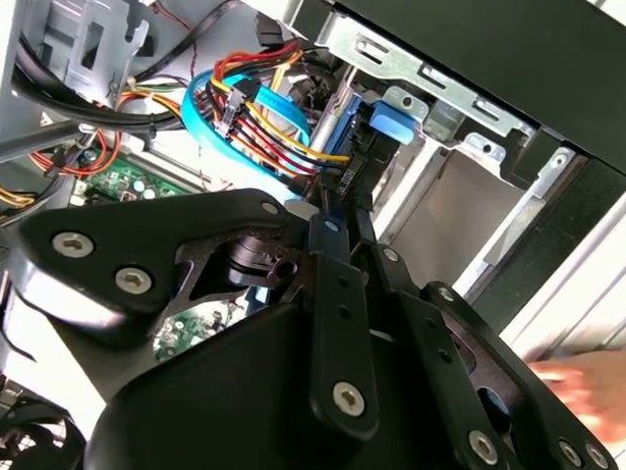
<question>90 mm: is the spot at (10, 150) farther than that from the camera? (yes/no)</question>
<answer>yes</answer>
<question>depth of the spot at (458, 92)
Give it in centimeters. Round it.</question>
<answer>roughly 14 cm</answer>
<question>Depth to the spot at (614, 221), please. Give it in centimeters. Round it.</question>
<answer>roughly 33 cm</answer>
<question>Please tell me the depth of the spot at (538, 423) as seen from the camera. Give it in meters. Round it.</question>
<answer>roughly 0.08 m</answer>
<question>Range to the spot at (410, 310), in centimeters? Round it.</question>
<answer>roughly 9 cm</answer>
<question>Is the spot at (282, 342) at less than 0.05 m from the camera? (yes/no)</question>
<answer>no</answer>
